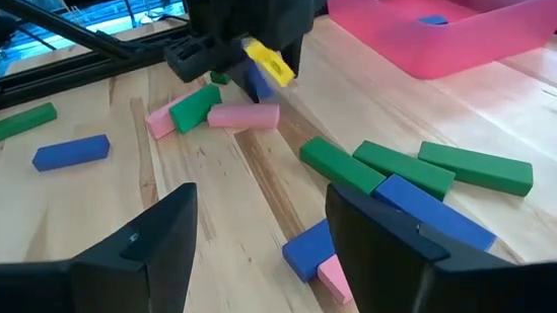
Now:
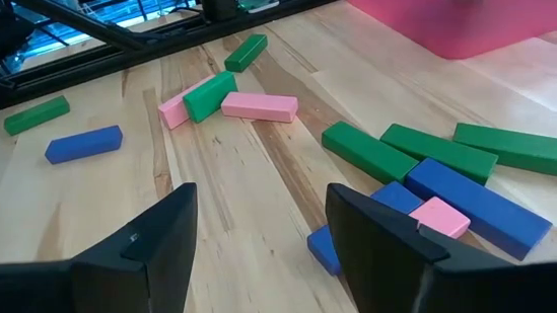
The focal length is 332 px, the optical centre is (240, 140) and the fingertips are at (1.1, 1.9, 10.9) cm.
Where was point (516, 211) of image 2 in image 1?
[467, 224]
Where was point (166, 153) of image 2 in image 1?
[152, 163]
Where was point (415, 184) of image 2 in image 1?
[381, 199]
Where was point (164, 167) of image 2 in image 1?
[150, 177]
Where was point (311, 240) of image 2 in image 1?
[286, 249]
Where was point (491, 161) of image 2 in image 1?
[449, 178]
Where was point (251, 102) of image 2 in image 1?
[235, 114]
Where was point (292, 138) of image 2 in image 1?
[272, 151]
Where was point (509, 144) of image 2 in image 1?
[467, 162]
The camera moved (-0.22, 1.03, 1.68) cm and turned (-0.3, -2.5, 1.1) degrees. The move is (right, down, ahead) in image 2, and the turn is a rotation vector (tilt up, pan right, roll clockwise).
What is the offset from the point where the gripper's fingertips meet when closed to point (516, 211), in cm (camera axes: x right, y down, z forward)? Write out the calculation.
Same point in image 1: (467, 224)
Lens distortion: small
Without the rotation = (467, 224) rotated by (0.3, 2.5, -1.1) degrees = (490, 220)
Shift in x = 490 - 516 = -26 px
Pixels from centre = 490 - 240 = 250 px
Depth = (focal length * move right - pixels from centre * move ahead) / shift = (332 * (-0.22) - 250 * 1.68) / (-26) = (-73.04 - 420) / (-26) = -493.04 / (-26) = 19.0 cm
Right of the camera ≈ 16.0 cm
Down from the camera ≈ 4.1 cm
Offset = (right, down, depth) - fingertips = (16.0, 4.1, 19.0) - (1.1, 1.9, 10.9) = (14.9, 2.2, 8.1) cm
Between the fingers? no
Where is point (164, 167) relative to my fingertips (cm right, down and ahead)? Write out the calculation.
Same point in image 1: (150, 177)
Lens distortion: small
Without the rotation = (150, 177) rotated by (0.3, 2.5, -1.1) degrees = (166, 176)
Shift in y = 176 - 167 = 9 px, too small to triangulate
Estimated depth ≈ 30.5 cm
Right of the camera = (x - centre x) * depth / focal length = (164 - 240) * 30.5 / 332 = -7.0 cm
Down from the camera = (y - centre y) * depth / focal length = (167 - 140) * 30.5 / 332 = 2.5 cm
Offset = (right, down, depth) - fingertips = (-7.0, 2.5, 30.5) - (1.1, 1.9, 10.9) = (-8.1, 0.6, 19.6) cm
Between the fingers? no
